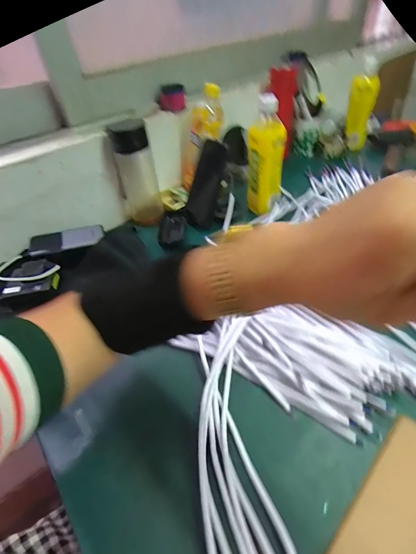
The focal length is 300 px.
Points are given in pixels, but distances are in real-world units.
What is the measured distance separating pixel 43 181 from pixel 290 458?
1.957 feet

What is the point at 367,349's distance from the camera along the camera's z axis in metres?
0.366

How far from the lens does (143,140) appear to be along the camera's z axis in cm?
60.1

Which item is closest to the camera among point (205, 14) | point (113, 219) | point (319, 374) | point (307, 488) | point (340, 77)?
point (307, 488)

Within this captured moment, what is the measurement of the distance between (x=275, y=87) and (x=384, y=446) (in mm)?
770

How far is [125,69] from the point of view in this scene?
682 mm

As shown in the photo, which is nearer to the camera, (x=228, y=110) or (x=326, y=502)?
(x=326, y=502)

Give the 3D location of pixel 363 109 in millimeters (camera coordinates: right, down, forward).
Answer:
(414, -447, 806)

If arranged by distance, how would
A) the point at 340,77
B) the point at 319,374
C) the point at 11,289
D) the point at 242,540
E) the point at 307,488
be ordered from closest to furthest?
1. the point at 242,540
2. the point at 307,488
3. the point at 319,374
4. the point at 11,289
5. the point at 340,77

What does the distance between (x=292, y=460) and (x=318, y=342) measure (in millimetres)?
133

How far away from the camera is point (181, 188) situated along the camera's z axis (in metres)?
0.714

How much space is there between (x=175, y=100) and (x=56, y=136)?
0.260m

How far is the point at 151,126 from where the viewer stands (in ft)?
2.140

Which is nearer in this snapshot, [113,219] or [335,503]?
[335,503]

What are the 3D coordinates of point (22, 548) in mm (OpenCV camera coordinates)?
(-229, 336, 374)

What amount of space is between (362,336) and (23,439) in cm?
36.8

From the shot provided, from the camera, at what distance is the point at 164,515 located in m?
0.303

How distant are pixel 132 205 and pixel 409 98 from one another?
141.0 centimetres

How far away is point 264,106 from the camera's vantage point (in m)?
0.521

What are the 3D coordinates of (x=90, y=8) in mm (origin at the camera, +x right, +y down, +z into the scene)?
(-175, -401, 451)

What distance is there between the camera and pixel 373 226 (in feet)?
0.383

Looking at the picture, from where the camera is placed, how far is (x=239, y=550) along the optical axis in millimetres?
261
